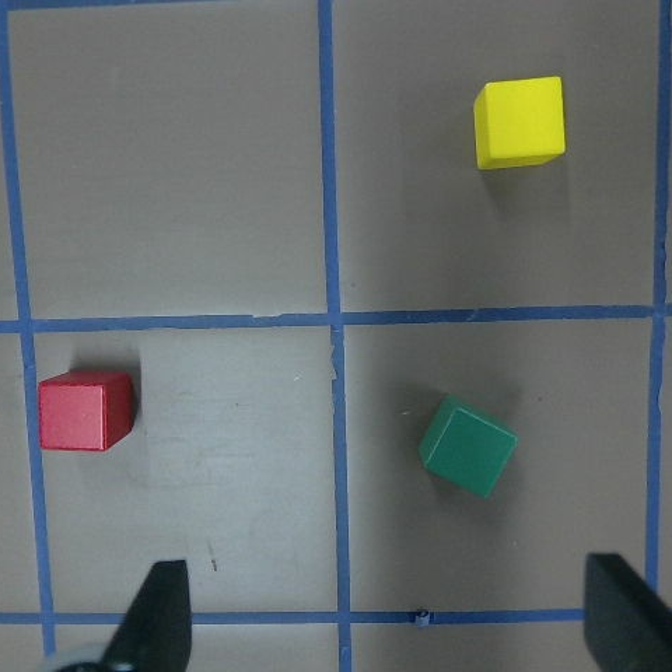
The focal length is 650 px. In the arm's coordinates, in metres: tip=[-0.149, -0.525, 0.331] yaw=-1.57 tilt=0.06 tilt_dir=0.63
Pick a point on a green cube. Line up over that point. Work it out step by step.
Green cube: pixel (465, 448)
Going straight down, the gripper lands at: (368, 385)
Error right in the image ≈ 0.066 m
Error up in the image ≈ -0.039 m
Image right, in the arm's axes = (cos(yaw), sin(yaw)) = (cos(-1.57), sin(-1.57)) = (0.001, -1.000)
Image up, in the arm's axes = (-sin(yaw), cos(yaw)) = (1.000, 0.001)
Move = error right × image right + error up × image up = 0.066 × (0.001, -1.000) + (-0.039) × (1.000, 0.001) = (-0.039, -0.066) m
New position = tip + move = (-0.149, -0.525) + (-0.039, -0.066) = (-0.188, -0.591) m
Length of the move = √((-0.039)² + (-0.066)²) = 0.077 m
Already lined up (within 0.02 m)? 0.077 ≥ 0.02, so no
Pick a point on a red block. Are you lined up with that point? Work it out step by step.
Red block: pixel (86, 406)
Going straight down, the gripper lands at: (368, 385)
Error right in the image ≈ -0.198 m
Error up in the image ≈ -0.004 m
Image right, in the arm's axes = (cos(yaw), sin(yaw)) = (cos(-1.57), sin(-1.57)) = (0.001, -1.000)
Image up, in the arm's axes = (-sin(yaw), cos(yaw)) = (1.000, 0.001)
Move = error right × image right + error up × image up = -0.198 × (0.001, -1.000) + (-0.004) × (1.000, 0.001) = (-0.004, 0.198) m
New position = tip + move = (-0.149, -0.525) + (-0.004, 0.198) = (-0.153, -0.327) m
Length of the move = √((-0.004)² + 0.198²) = 0.198 m
Lined up (within 0.02 m)? 0.198 ≥ 0.02, so no
